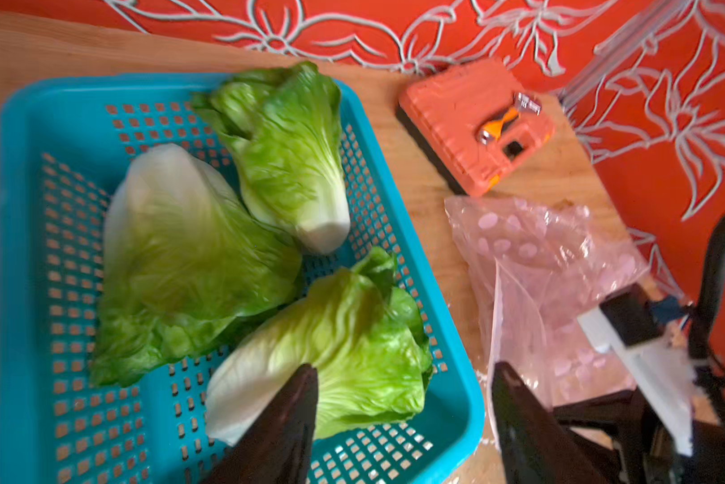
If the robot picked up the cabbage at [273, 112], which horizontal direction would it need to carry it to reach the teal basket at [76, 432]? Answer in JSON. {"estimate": "left"}
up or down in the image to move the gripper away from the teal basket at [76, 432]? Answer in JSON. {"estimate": "up"}
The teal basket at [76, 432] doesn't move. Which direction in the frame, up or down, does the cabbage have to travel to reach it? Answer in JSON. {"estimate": "down"}
